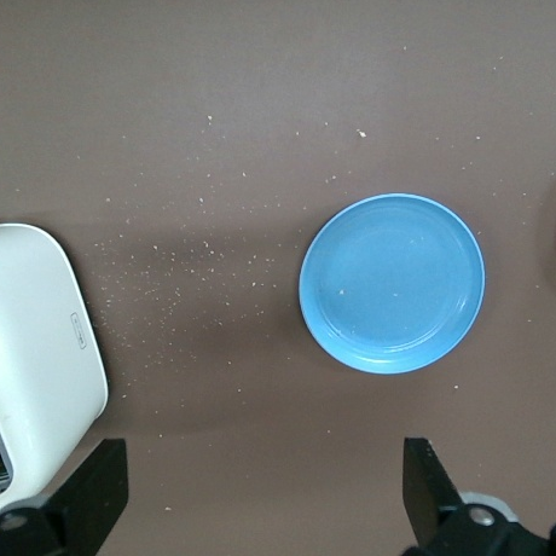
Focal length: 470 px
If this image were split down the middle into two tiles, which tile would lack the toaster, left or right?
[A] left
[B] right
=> B
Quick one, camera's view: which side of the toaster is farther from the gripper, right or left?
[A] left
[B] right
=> A
